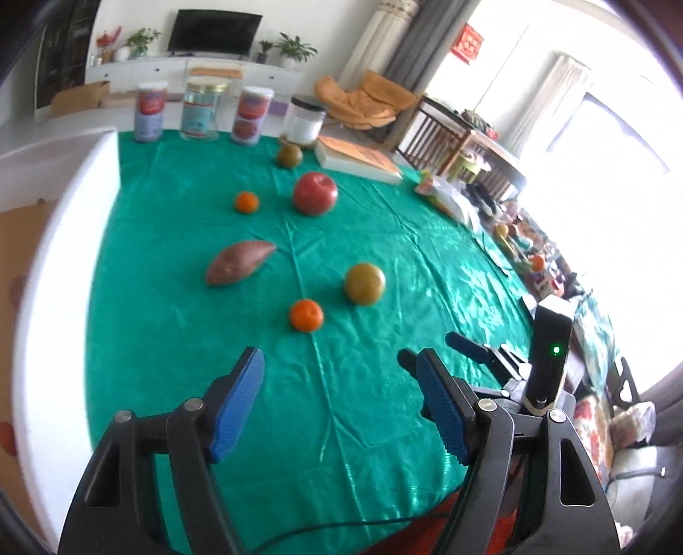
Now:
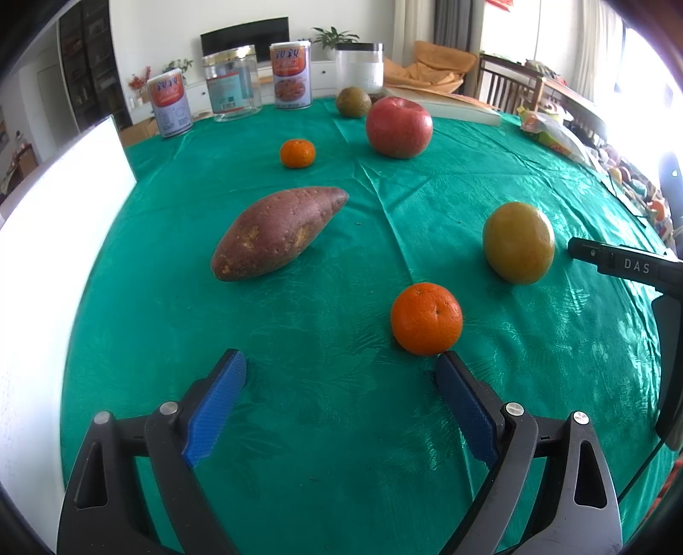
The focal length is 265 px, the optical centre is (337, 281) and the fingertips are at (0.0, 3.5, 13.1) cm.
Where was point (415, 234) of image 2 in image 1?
[308, 271]
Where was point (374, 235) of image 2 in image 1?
[286, 269]
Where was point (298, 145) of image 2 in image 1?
[248, 198]
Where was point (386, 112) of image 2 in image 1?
[307, 185]
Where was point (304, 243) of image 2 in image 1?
[253, 271]
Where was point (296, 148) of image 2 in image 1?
[247, 200]
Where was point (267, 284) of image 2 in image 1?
[230, 289]
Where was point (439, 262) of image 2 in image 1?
[318, 288]
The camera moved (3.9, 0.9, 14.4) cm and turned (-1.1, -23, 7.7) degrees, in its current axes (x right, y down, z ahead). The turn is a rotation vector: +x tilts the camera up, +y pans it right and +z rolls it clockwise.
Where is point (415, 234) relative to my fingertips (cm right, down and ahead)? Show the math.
In image 1: (308, 271)
Lens distortion: too large to triangulate
Depth by eye ≈ 16.8 cm
Right of the camera ≈ 5.1 cm
Down from the camera ≈ -3.1 cm
Offset = (right, down, depth) − fingertips = (5.1, -3.1, 16.8) − (0.0, 3.5, 13.1) = (5.1, -6.6, 3.7) cm
Would closing now pinch that exact spot? no
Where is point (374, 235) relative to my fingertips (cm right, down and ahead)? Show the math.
In image 1: (286, 269)
Lens distortion: small
Without the rotation = (286, 269) rotated by (1.1, 23, -7.7) degrees = (392, 264)
Shift in y = 264 − 235 = 29 px
Pixels from centre = 264 − 281 = -17 px
Depth = (focal length × move down − pixels from centre × move ahead) / shift = (265 × 0.9 − (-17) × 14.4) / 29 = (238.5 − (-244.8)) / 29 = 483.3 / 29 = 16.7 cm
Right of the camera = (x − centre x) × depth / focal length = (374 − 337) × 16.7 / 265 = 2.3 cm
Down from the camera = (y − centre y) × depth / focal length = (235 − 281) × 16.7 / 265 = -2.9 cm
Offset = (right, down, depth) − fingertips = (2.3, -2.9, 16.7) − (0.0, 3.5, 13.1) = (2.3, -6.4, 3.6) cm
Would closing now pinch that exact spot? no
